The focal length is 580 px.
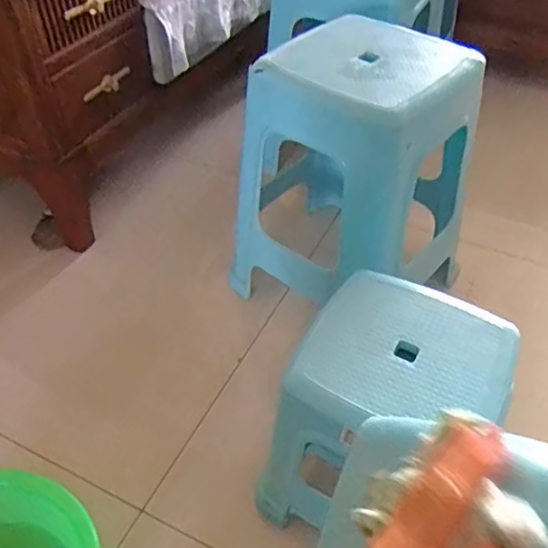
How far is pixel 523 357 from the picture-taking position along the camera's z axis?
3.627ft

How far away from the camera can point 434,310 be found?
2.394 feet

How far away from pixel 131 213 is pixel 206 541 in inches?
29.53

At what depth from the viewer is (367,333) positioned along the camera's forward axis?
0.710 meters

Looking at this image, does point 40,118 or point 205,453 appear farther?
point 40,118

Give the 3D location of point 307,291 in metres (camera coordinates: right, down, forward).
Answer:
(0.067, 0.036, 1.182)

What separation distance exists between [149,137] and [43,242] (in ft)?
1.145

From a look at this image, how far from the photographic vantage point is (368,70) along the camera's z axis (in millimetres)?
879

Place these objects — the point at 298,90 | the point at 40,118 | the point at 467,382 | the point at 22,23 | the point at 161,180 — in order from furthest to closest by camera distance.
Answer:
the point at 161,180, the point at 40,118, the point at 22,23, the point at 298,90, the point at 467,382

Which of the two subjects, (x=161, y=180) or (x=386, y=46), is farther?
(x=161, y=180)

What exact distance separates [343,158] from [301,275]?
0.336m

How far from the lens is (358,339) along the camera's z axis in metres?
0.705

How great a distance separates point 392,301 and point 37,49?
78.5cm

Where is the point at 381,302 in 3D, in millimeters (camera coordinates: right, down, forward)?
(136, 36, 740)

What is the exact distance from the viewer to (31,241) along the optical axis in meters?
1.390

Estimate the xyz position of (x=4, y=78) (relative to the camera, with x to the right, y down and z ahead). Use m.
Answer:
(-0.514, -0.374, 1.115)

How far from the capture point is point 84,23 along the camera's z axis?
1.071 m

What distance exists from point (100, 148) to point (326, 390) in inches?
33.47

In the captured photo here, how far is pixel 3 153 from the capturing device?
1260 millimetres

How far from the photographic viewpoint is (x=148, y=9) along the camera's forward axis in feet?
3.958

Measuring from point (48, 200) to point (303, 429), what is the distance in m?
0.888

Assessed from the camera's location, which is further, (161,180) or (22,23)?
(161,180)

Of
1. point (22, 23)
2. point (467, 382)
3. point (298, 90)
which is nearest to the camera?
point (467, 382)
